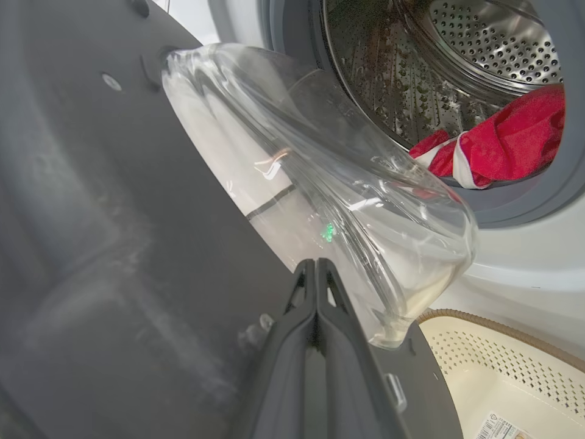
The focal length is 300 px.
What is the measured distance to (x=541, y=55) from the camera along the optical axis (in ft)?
1.449

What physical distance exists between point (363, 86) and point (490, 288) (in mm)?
335

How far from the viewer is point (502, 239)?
0.976 ft

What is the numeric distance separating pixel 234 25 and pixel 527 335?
50.0cm

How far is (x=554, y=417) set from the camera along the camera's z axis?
376 mm

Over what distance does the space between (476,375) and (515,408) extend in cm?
7.2

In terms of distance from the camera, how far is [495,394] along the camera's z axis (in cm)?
45.4

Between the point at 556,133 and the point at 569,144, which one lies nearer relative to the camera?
the point at 569,144

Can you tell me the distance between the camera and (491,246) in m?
0.319

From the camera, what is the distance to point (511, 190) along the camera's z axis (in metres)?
0.295

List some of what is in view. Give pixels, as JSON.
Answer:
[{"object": "steel drum", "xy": [404, 73]}, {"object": "glass bowl", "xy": [342, 183]}]

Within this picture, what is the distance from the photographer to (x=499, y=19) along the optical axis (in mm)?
464

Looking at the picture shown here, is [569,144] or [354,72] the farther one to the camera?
[354,72]

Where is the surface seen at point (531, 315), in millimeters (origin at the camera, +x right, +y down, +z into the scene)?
(274, 110, 323)

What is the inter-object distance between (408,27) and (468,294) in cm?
44.4

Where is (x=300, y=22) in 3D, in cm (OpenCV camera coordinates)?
(0.8, -20.0, 29.8)

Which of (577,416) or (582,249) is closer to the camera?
(582,249)

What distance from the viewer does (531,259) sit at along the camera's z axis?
29.3 centimetres
